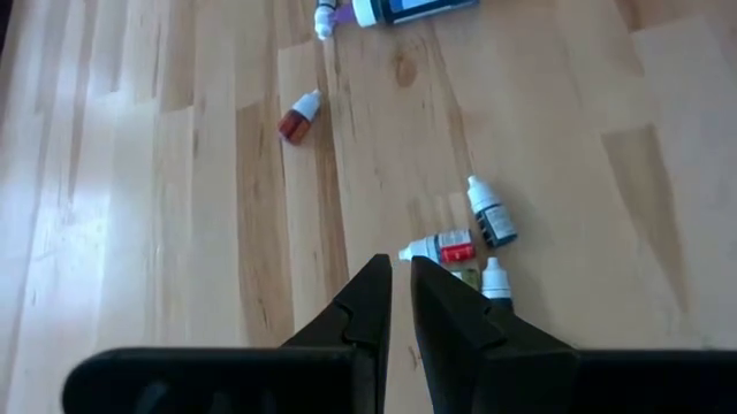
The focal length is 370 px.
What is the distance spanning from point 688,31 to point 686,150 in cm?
8.5

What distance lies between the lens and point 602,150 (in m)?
0.237

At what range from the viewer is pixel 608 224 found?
0.225 metres

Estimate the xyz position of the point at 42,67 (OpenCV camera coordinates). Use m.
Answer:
(-0.370, -0.162, 0.416)

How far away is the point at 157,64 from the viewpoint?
1.208 feet

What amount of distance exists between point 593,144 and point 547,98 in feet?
0.145

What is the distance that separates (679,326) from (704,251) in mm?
45

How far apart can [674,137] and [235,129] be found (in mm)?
319

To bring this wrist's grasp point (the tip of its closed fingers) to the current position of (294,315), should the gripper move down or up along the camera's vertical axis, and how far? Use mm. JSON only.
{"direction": "down", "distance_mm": 55}

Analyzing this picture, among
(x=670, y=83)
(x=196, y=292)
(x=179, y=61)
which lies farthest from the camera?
(x=179, y=61)

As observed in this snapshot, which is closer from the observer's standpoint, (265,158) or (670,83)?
(670,83)

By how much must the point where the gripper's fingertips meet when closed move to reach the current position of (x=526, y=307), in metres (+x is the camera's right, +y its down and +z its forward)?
(0.084, 0.040, 0.115)

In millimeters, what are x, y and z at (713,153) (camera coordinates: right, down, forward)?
(204, -34, 220)

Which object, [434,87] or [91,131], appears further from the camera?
[91,131]

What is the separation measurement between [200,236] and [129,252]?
2.81 inches

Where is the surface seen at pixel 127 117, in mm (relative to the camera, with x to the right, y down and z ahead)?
(-237, -91, 359)

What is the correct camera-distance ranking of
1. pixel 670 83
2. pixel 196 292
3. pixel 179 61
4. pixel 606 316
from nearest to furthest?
pixel 606 316, pixel 670 83, pixel 196 292, pixel 179 61

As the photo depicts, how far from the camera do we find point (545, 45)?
10.50 inches

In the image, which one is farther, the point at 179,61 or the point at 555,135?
the point at 179,61

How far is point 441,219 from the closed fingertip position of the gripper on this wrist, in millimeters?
149

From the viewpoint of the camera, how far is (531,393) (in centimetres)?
4.5

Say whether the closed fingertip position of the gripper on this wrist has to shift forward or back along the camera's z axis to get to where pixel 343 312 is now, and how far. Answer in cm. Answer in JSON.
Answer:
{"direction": "back", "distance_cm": 3.9}

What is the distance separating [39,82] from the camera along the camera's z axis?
410 mm

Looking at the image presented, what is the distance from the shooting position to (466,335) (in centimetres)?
6.3

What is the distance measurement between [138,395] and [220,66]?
0.364 m

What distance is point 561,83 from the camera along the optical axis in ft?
0.841

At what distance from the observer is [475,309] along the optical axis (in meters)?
0.072
